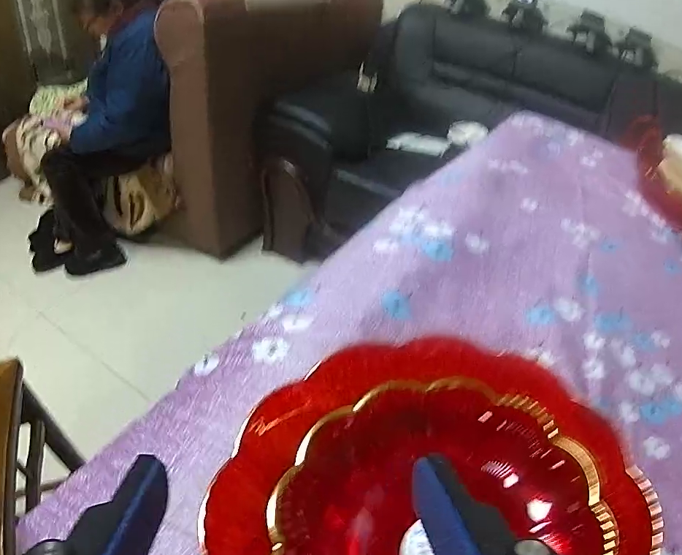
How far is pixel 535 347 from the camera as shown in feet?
0.930

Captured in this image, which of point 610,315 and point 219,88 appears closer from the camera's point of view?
point 610,315

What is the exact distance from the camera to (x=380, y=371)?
21.4 cm

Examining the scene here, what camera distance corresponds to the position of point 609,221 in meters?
0.443

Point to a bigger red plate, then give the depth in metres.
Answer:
[254, 522], 0.154 metres

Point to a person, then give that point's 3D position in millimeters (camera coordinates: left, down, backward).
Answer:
[115,105], at (645, -535, -1157)

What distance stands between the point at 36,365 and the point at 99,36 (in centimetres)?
105.5

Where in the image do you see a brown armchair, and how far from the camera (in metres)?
[254,98], 1.272 metres

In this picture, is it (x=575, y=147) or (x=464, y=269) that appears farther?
(x=575, y=147)

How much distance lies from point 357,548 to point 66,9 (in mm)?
3274

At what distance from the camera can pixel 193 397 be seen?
0.232 metres

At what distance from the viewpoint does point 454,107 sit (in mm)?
1409

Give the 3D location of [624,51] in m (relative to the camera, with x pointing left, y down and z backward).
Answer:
(-1.004, -0.822, -1.205)

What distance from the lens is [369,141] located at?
1331mm

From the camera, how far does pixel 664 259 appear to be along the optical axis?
15.72 inches

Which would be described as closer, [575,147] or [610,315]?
[610,315]

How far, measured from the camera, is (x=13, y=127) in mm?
1770

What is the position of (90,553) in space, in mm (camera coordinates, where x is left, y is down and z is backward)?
(46, 50, -62)

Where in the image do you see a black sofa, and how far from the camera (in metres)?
(495, 76), 1.350 metres

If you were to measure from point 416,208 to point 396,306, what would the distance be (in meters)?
0.135

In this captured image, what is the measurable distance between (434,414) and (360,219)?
109.3 cm
